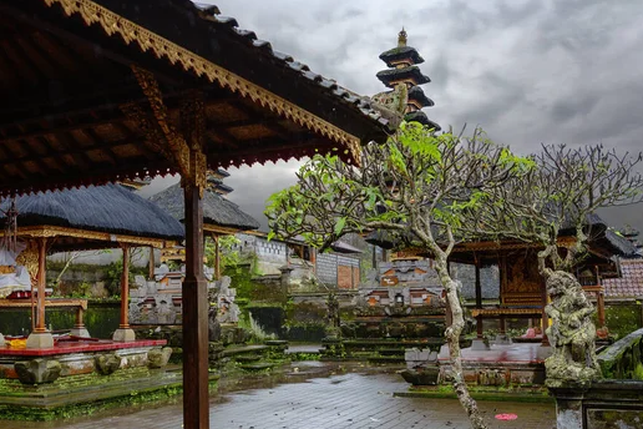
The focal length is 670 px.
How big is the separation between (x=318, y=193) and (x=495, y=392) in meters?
5.27

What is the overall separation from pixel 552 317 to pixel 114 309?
1765 centimetres

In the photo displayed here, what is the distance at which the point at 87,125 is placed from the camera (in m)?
6.28

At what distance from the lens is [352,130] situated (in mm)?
6497

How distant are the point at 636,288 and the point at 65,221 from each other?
2575cm

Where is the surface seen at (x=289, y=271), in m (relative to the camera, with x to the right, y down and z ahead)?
(-1.34, 2.38, 28.21)

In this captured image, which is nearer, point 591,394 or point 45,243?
point 591,394

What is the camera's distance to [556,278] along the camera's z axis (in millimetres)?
7027

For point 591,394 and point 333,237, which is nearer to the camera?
point 591,394

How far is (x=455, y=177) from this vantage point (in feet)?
26.3

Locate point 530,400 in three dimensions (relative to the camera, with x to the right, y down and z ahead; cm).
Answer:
(350, 312, 1133)

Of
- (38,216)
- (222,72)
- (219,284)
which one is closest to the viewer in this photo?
(222,72)

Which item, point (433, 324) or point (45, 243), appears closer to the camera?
point (45, 243)

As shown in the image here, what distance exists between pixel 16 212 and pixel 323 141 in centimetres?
723

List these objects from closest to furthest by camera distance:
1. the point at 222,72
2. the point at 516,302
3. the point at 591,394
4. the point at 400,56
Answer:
the point at 222,72
the point at 591,394
the point at 516,302
the point at 400,56

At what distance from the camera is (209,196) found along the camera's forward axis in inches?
756

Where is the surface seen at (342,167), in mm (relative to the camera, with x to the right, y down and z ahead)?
(299, -681, 9856)

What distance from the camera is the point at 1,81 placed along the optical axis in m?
5.88

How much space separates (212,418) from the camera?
10433mm

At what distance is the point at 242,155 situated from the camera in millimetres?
6834

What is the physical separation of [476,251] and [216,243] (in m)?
8.16

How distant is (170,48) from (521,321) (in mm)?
24014

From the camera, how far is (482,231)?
10767 mm
